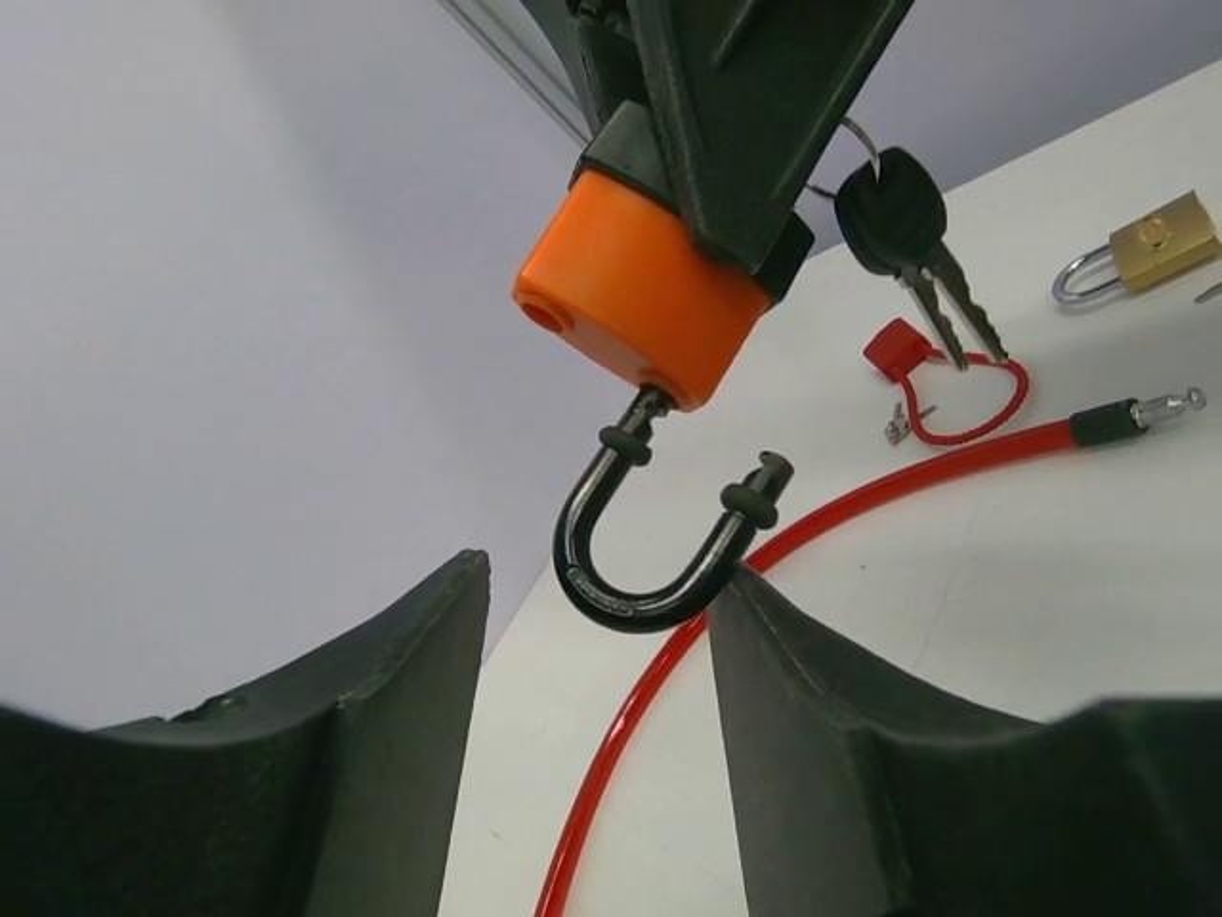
### Measured horizontally, which is nearer the right border of the photo: the brass padlock located at (1173, 239) or the orange padlock located at (617, 281)?
the brass padlock

### From which side of the photo should a sideways-moving cover start so that the black-headed key located at (888, 211) stays visible longer than the brass padlock located at (1173, 239), left or right?
right

### With a depth crop keeping only points farther than some threshold, which of the brass padlock located at (1173, 239) or the black-headed key located at (888, 211) could be kept while the other is removed?
the brass padlock

### If this photo were rotated a quarter turn clockwise, would the orange padlock located at (617, 281) end up above or below the black-headed key located at (888, 211)?
above

